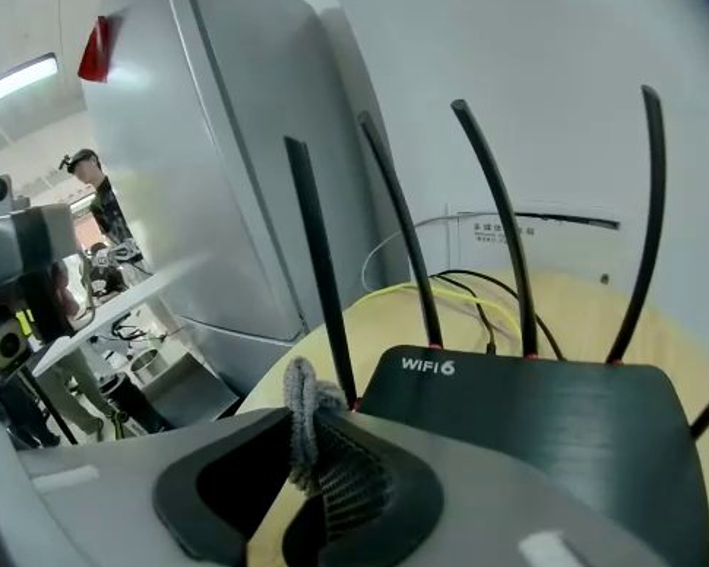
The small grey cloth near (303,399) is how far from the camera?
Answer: Roughly 9.8 cm.
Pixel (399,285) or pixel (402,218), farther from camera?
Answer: Pixel (399,285).
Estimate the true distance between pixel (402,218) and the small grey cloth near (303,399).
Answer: Roughly 12.9 cm.
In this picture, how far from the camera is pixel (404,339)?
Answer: Roughly 25.7 cm.
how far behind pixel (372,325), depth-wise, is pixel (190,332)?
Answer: Roughly 25.0 cm.
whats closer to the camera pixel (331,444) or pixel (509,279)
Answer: Pixel (331,444).
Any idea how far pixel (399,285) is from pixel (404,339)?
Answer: Roughly 10.6 cm.
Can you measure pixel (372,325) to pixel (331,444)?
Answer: Roughly 21.4 cm.
